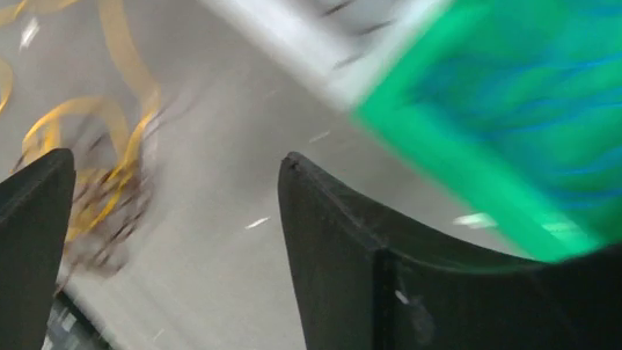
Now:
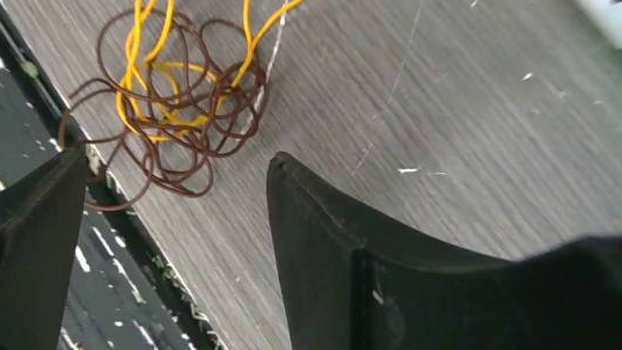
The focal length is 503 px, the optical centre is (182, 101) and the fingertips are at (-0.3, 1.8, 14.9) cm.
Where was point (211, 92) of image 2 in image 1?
[113, 186]
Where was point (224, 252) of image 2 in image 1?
[142, 315]
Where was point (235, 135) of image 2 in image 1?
[131, 221]
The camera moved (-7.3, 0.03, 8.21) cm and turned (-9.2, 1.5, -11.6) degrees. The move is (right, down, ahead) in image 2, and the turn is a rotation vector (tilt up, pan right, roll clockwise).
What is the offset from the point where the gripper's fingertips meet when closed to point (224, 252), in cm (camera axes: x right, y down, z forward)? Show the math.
In image 1: (142, 315)
Lens distortion: small
With the camera's turn undone = (142, 315) rotated by (9.2, -1.5, 11.6) degrees = (99, 213)
Shift in x = 99 - 224 = -125 px
Pixels from centre = 99 - 182 = -83 px
Depth = (focal length * move right - pixels from centre * move ahead) / shift = (503 * (-7.3) - (-83) * 8.21) / (-125) = (-3671.9 - (-681.43)) / (-125) = -2990.47 / (-125) = 23.9 cm
Right of the camera = (x - centre x) * depth / focal length = (224 - 182) * 23.9 / 503 = 2.0 cm
Down from the camera = (y - centre y) * depth / focal length = (252 - 101) * 23.9 / 503 = 7.2 cm
Offset = (right, down, depth) - fingertips = (2.0, 7.2, 23.9) - (-0.3, 1.8, 14.9) = (2.3, 5.4, 9.0) cm
Between the fingers? no
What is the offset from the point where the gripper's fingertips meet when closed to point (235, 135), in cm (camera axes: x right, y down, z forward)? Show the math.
In image 1: (131, 221)
Lens distortion: small
With the camera's turn undone = (131, 221) rotated by (9.2, -1.5, 11.6) degrees = (104, 125)
Shift in x = 104 - 235 = -131 px
Pixels from centre = 104 - 182 = -78 px
Depth = (focal length * move right - pixels from centre * move ahead) / shift = (503 * (-7.3) - (-78) * 8.21) / (-131) = (-3671.9 - (-640.38)) / (-131) = -3031.52 / (-131) = 23.1 cm
Right of the camera = (x - centre x) * depth / focal length = (235 - 182) * 23.1 / 503 = 2.4 cm
Down from the camera = (y - centre y) * depth / focal length = (135 - 101) * 23.1 / 503 = 1.6 cm
Offset = (right, down, depth) - fingertips = (2.4, 1.6, 23.1) - (-0.3, 1.8, 14.9) = (2.7, -0.2, 8.2) cm
Between the fingers? no
